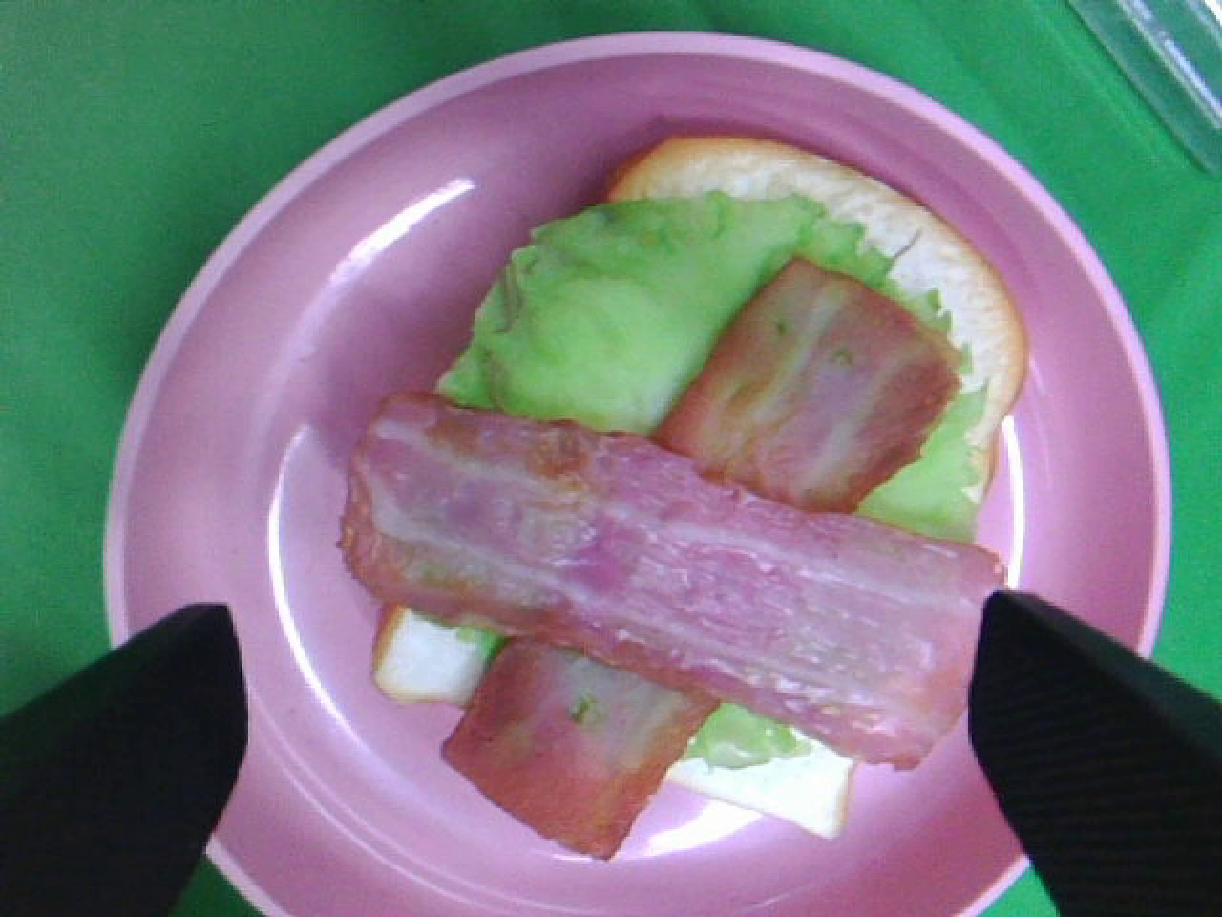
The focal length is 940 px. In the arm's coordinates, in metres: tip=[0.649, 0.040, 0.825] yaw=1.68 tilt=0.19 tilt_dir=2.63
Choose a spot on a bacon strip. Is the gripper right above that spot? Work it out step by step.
Bacon strip: at (558, 533)
Where the gripper would land: (567, 519)
Offset right in the picture ≈ -0.002 m
Offset up in the picture ≈ -0.003 m
Picture right, in the arm's axes = (cos(yaw), sin(yaw)) = (cos(1.68), sin(1.68)) = (-0.109, 0.994)
Picture up, in the arm's axes = (-sin(yaw), cos(yaw)) = (-0.994, -0.109)
Move = offset right · picture right + offset up · picture up = -0.002 · (-0.109, 0.994) + (-0.003) · (-0.994, -0.109) = (0.003, -0.002) m
New position = tip + move = (0.649, 0.040) + (0.003, -0.002) = (0.652, 0.038) m
Length of the move = √(0.003² + (-0.002)²) = 0.004 m
Lined up (within 0.02 m)? 0.004 < 0.02, so yes
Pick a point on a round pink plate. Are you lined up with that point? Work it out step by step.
Round pink plate: at (337, 300)
Where the gripper would land: (567, 519)
Offset right in the picture ≈ -0.044 m
Offset up in the picture ≈ 0.038 m
Picture right, in the arm's axes = (cos(yaw), sin(yaw)) = (cos(1.68), sin(1.68)) = (-0.109, 0.994)
Picture up, in the arm's axes = (-sin(yaw), cos(yaw)) = (-0.994, -0.109)
Move = offset right · picture right + offset up · picture up = -0.044 · (-0.109, 0.994) + 0.038 · (-0.994, -0.109) = (-0.033, -0.048) m
New position = tip + move = (0.649, 0.040) + (-0.033, -0.048) = (0.616, -0.008) m
Length of the move = √((-0.033)² + (-0.048)²) = 0.058 m
Lined up (within 0.02 m)? 0.058 ≥ 0.02, so no
